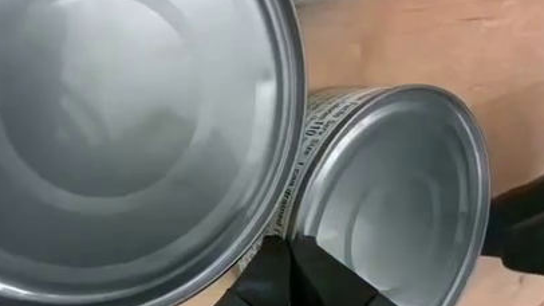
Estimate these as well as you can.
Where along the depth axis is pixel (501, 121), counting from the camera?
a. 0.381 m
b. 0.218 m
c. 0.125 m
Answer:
b.
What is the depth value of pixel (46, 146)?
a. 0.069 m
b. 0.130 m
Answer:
a.
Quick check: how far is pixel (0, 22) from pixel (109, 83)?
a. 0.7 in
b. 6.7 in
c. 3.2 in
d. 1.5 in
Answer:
a.
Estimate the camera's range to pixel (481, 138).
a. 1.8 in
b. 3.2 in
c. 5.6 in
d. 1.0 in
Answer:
c.
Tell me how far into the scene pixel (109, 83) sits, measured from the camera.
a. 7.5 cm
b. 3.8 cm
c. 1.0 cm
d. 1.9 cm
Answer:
a.
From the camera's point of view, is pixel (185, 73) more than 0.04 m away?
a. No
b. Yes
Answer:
b.
